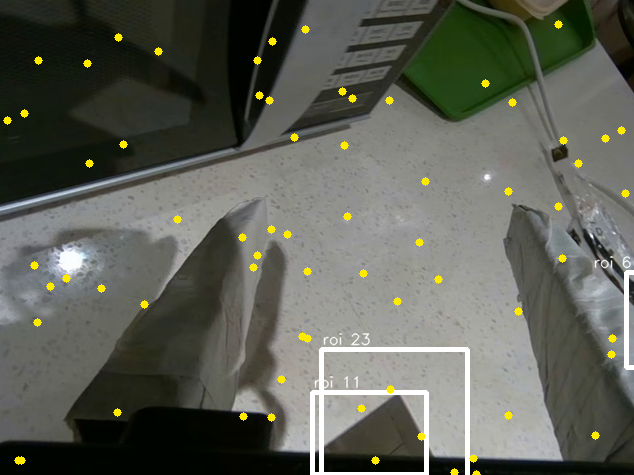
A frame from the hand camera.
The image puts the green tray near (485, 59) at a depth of 49.4cm.
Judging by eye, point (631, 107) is 58.4cm from the camera.
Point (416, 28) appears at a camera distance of 24.9cm.
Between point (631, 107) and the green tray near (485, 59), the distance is 27.5cm.
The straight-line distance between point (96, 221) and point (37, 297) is 5.4cm.
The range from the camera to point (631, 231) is 49.0cm.
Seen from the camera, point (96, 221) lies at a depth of 27.3cm.
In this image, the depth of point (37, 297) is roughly 24.9cm.
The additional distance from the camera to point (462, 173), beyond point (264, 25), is 23.0cm.
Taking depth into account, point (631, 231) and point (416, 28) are 42.2cm apart.
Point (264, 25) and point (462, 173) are 28.6cm apart.
